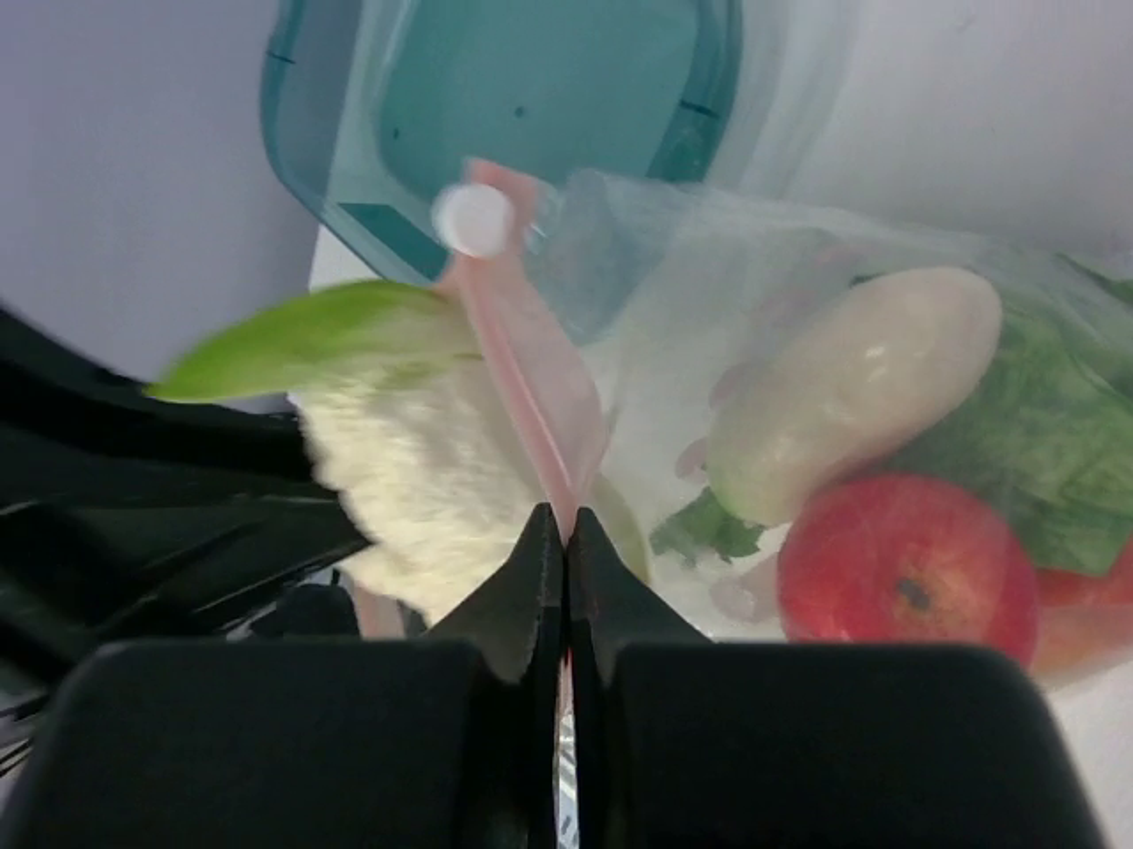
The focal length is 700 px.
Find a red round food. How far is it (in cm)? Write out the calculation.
Pixel: (907, 566)
Edge pixels: (782, 549), (1037, 579)
Size in pixels = sqrt((1037 - 782)^2 + (579 - 549)^2) = 257 px
True size ≈ 8.3 cm
Depth = focal length * true size / size in pixels = 700 * 8.3 / 257 = 22.6 cm
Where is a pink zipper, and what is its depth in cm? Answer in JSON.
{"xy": [523, 345], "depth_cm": 16.6}
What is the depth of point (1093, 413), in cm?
27.1
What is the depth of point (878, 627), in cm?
22.4
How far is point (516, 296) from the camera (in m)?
0.17
